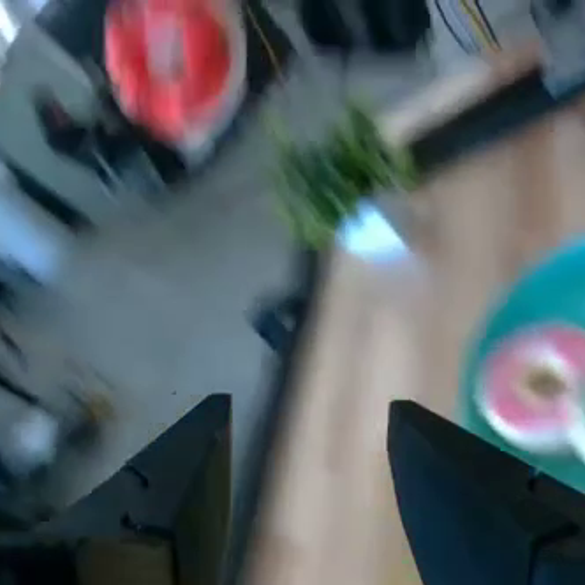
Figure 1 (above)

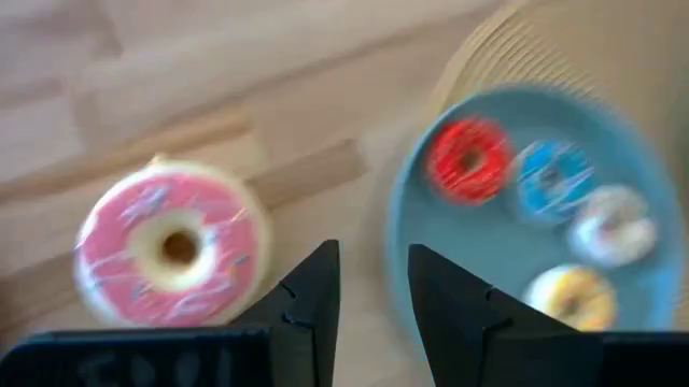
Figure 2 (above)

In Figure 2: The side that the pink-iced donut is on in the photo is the left.
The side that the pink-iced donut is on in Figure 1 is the right.
